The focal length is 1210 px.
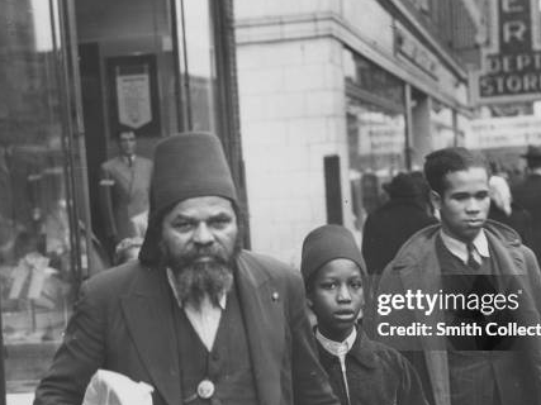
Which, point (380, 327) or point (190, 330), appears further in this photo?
point (380, 327)

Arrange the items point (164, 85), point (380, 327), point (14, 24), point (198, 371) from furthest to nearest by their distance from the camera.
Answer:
point (164, 85), point (14, 24), point (380, 327), point (198, 371)

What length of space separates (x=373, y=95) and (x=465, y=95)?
3.17 metres

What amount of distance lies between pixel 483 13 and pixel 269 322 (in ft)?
11.5

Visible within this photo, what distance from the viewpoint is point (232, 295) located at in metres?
3.18

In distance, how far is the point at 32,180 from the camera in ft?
22.7

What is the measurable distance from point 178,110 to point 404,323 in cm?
544

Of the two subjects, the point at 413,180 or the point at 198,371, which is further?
the point at 413,180

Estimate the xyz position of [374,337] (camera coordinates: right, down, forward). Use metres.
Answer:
(0.42, 0.55, 4.89)

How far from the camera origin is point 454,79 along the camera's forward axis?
7.60 meters

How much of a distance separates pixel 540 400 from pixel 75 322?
1.93 m

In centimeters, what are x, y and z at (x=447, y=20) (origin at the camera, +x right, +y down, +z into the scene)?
(105, -107, 717)

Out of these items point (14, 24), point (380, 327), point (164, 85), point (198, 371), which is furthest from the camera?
point (164, 85)

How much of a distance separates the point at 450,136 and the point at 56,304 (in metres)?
2.95

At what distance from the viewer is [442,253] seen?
4.51 meters

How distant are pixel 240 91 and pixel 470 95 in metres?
3.46

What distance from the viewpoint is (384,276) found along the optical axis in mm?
4699

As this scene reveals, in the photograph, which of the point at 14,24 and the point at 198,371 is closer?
the point at 198,371

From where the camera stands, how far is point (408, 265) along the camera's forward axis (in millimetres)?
4531

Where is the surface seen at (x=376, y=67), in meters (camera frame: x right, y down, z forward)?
(0.85, -1.07, 9.66)

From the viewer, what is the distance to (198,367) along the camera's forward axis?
3041 millimetres

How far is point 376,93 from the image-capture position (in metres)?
10.4

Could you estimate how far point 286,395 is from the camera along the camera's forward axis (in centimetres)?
314
